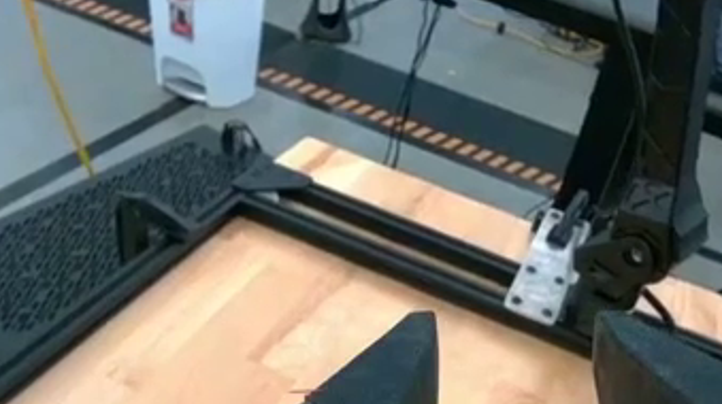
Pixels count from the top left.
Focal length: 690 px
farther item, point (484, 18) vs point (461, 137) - Point (484, 18).
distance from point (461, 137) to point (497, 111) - 0.32 m.
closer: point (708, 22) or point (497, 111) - Point (708, 22).
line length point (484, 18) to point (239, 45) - 1.74 m.
